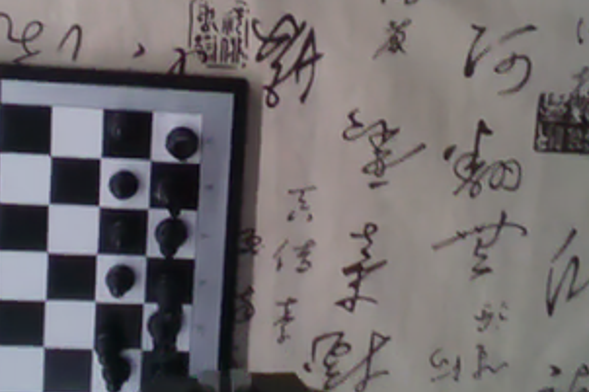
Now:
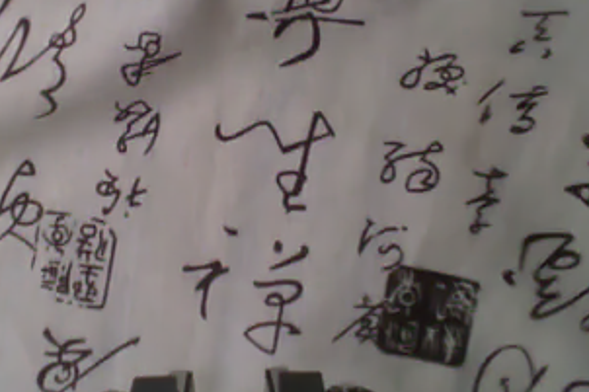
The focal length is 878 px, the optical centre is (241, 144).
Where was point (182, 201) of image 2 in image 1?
out of view
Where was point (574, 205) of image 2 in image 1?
out of view
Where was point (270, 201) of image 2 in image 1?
out of view
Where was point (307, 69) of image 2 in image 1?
out of view
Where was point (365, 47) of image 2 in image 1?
out of view
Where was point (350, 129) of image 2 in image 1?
out of view
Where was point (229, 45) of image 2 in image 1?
out of view
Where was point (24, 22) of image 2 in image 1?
out of view
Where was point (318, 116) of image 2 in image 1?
out of view
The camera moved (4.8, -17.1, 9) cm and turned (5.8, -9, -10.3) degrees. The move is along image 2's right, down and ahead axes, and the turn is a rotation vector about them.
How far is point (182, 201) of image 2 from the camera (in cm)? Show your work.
In image 1: out of view, so can't triangulate
Depth by eye ≈ 29.9 cm
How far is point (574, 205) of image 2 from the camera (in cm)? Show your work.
In image 1: out of view, so can't triangulate
Depth by eye ≈ 28.6 cm
